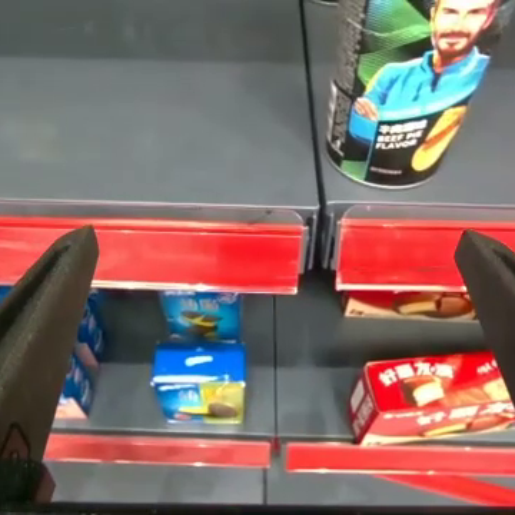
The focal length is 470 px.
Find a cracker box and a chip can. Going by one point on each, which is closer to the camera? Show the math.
Cracker box: pixel (438, 395), depth: about 49.0 cm
Chip can: pixel (415, 43), depth: about 19.9 cm
Compare the depths: 19.9 < 49.0
Answer: chip can
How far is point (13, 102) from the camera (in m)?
0.30
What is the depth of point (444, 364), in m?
0.51
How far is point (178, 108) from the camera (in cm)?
30.1
